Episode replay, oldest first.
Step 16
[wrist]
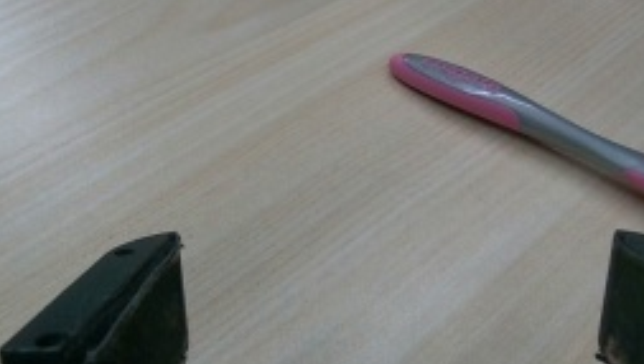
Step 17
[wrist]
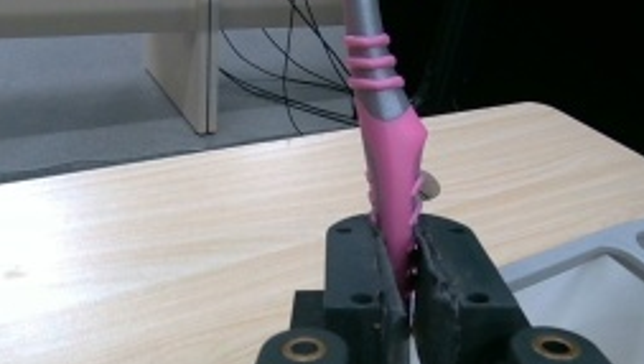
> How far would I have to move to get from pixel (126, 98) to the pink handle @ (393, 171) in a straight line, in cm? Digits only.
198.6
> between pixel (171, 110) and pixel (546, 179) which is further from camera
pixel (171, 110)
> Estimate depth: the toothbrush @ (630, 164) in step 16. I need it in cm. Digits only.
15.0
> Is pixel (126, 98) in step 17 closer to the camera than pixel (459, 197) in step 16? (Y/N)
N
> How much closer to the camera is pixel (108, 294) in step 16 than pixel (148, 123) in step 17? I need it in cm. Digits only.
173.2
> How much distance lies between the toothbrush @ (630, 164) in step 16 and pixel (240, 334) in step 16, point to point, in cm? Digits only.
11.5
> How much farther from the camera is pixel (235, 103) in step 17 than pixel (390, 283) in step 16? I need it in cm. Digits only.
186.4
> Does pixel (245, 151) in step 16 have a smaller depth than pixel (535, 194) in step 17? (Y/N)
Y
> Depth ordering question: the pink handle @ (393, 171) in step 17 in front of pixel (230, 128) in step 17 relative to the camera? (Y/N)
Y
